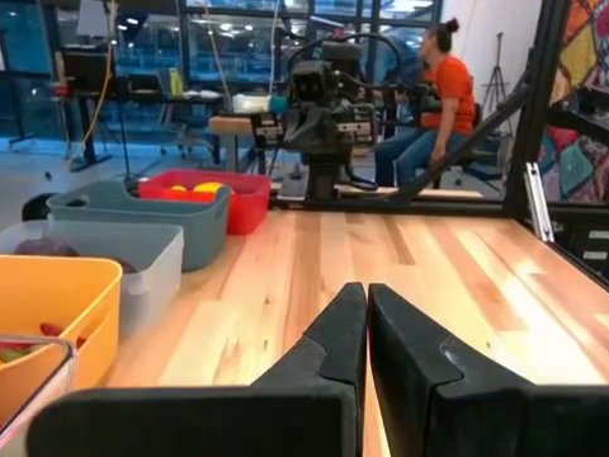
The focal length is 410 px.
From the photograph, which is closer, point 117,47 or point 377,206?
point 377,206

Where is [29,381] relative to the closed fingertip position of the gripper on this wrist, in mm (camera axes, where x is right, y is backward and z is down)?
(-174, -134, 68)

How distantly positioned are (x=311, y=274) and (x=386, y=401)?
0.435 meters

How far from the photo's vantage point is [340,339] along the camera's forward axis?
7.3cm

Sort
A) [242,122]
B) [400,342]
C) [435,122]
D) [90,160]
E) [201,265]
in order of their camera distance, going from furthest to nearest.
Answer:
[90,160], [435,122], [242,122], [201,265], [400,342]

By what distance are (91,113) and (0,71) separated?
94.2 centimetres

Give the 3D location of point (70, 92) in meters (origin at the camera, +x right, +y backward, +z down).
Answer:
(-2.037, -3.690, -1.189)

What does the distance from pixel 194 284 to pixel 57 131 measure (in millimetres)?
4785

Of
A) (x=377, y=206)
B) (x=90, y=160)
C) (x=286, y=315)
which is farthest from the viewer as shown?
(x=90, y=160)

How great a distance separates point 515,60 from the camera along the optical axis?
4.445 metres

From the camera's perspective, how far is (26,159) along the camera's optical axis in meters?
4.379

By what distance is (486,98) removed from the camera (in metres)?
4.602

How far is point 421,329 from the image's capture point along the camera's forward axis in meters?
0.076

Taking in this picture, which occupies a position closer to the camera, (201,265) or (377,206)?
(201,265)

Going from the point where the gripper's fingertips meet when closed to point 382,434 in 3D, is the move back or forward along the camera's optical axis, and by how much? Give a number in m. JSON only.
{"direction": "forward", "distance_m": 0.181}

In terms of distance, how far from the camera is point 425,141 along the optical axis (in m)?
2.729

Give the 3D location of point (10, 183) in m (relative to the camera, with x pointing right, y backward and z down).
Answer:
(-2.500, -3.624, -0.383)

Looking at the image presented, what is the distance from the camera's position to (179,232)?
0.467 metres

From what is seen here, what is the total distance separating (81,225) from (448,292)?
43.7 centimetres

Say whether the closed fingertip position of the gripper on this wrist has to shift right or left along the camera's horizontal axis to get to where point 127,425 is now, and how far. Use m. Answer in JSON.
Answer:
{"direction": "left", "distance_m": 0.032}

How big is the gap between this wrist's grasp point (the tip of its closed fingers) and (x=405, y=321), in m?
0.029

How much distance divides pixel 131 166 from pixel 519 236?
13.196ft

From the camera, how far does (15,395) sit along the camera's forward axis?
0.243 m

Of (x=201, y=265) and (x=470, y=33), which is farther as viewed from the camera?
(x=470, y=33)

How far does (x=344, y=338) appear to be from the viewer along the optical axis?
7.3cm

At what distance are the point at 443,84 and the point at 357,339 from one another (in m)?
2.795

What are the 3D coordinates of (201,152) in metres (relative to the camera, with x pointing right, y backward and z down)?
(-1.079, -4.398, -0.792)
